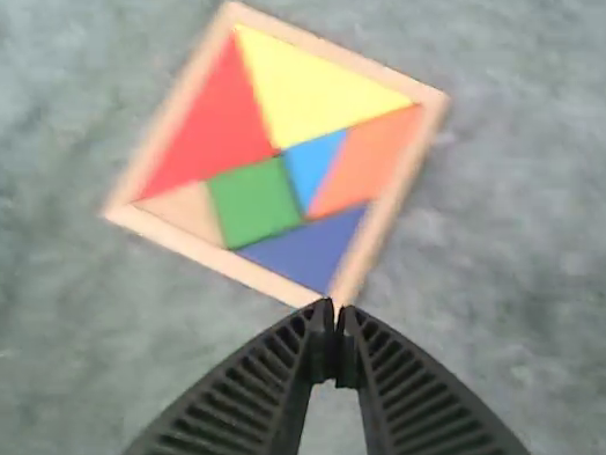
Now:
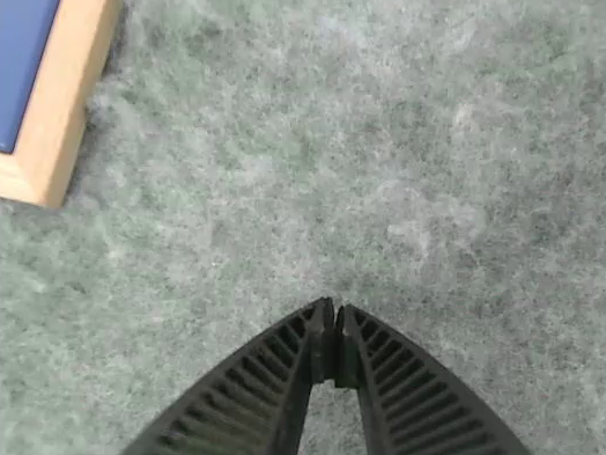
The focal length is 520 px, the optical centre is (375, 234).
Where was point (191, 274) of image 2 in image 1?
hidden
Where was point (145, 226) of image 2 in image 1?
hidden
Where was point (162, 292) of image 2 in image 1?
hidden
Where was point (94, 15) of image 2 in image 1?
[378, 232]
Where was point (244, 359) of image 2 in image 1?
on the gripper
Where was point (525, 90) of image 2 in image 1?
out of view
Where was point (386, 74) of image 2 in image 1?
[525, 277]
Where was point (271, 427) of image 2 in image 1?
on the gripper
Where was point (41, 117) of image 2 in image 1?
[345, 281]
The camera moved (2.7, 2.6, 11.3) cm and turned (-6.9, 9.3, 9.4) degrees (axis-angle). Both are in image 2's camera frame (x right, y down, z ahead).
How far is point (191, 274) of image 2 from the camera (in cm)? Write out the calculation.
In image 1: hidden, so can't triangulate
Estimated depth ≈ 13.3 cm
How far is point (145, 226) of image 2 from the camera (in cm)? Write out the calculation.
In image 1: hidden, so can't triangulate
Estimated depth ≈ 13.2 cm
